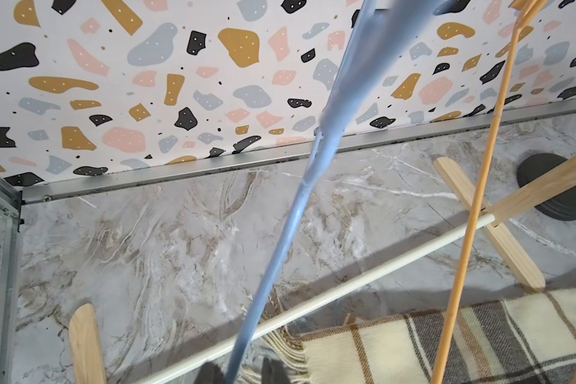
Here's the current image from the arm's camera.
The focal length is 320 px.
Question: What lateral offset separates the fringe at <279, 340> from the gripper's fingertips? Measure in inches. Format: JSON Positive means right.
Answer: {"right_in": 1.7}

Question: Are my fingertips within 20 in of the brown plaid scarf at <361, 365>? Format: JSON
Answer: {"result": true}

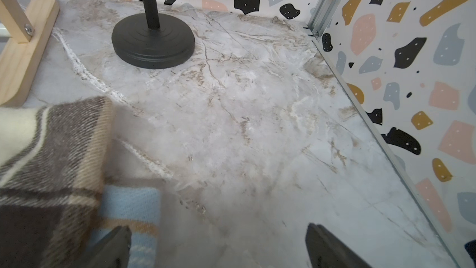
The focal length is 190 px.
Question: What lateral offset separates the brown plaid scarf at <31, 154> from the gripper's fingertips? Measure in inches. Format: JSON Positive means right.
Answer: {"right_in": -5.1}

